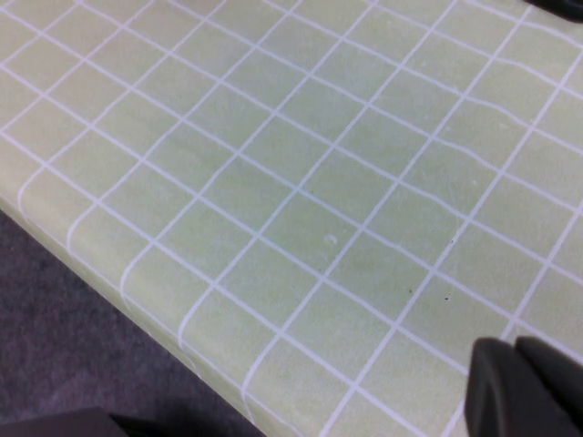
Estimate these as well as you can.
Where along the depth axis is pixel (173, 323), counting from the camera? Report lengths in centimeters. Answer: approximately 31 centimeters
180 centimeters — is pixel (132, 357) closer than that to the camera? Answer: yes
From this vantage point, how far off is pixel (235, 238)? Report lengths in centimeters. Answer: approximately 33 centimeters
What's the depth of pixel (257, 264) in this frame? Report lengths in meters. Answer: approximately 0.32 meters
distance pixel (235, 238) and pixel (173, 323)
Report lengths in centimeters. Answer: approximately 6 centimeters
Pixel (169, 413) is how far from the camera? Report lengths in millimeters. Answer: approximately 1014 millimeters
